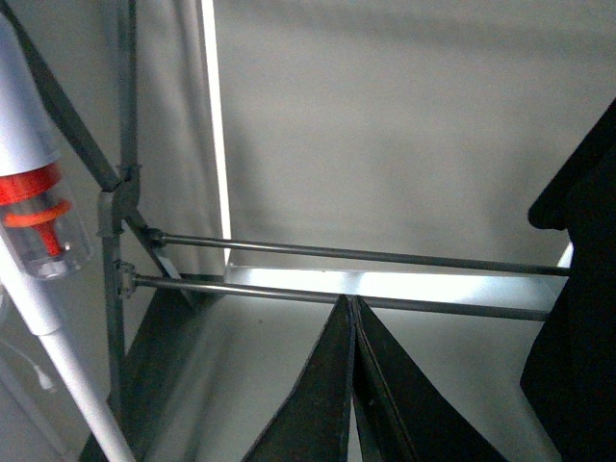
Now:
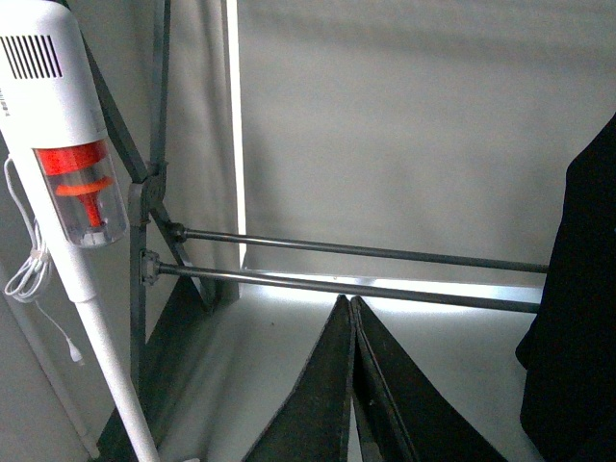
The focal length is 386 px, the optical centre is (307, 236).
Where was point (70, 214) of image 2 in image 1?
[23, 245]
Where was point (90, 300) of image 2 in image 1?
[55, 332]
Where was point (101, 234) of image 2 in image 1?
[62, 262]
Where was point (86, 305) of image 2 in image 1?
[50, 337]
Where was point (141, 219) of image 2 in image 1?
[114, 230]
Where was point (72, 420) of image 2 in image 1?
[50, 443]
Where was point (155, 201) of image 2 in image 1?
[128, 208]
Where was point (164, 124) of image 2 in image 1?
[134, 126]
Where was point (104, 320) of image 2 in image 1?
[73, 352]
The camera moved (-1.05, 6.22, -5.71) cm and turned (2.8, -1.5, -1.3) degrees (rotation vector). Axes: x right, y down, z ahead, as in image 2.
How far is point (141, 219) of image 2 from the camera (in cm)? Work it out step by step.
Same point in image 1: (114, 230)
Lens distortion: small
Without the rotation = (114, 230) rotated by (-2.8, 1.5, 1.3) degrees = (126, 245)
Shift in y = 245 − 219 = 26 px
Pixels from centre = 245 − 236 = 9 px
Depth = (focal length × move down − pixels from centre × move ahead) / shift = (386 × 6.22 − 9 × (-5.71)) / 26 = (2400.92 − (-51.39)) / 26 = 2452.31 / 26 = 94.3 cm
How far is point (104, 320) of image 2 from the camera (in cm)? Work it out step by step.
Same point in image 1: (73, 352)
Lens distortion: small
Without the rotation = (73, 352) rotated by (-2.8, 1.5, 1.3) degrees = (80, 366)
Shift in y = 366 − 320 = 46 px
Pixels from centre = 366 − 236 = 130 px
Depth = (focal length × move down − pixels from centre × move ahead) / shift = (386 × 6.22 − 130 × (-5.71)) / 46 = (2400.92 − (-742.3)) / 46 = 3143.22 / 46 = 68.3 cm
